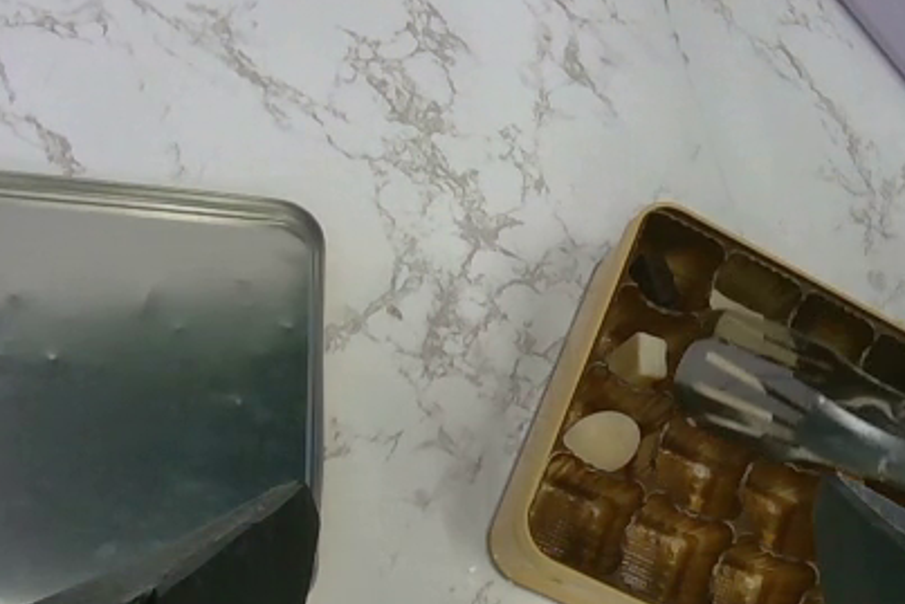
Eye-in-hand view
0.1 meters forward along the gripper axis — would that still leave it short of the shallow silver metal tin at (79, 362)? yes
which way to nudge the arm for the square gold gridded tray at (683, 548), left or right Easy: right.
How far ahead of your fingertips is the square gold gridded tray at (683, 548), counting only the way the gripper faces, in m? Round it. 0.12 meters more.
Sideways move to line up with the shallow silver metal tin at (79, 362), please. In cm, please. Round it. Around 20 centimeters to the left.
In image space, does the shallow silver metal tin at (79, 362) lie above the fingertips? Yes.
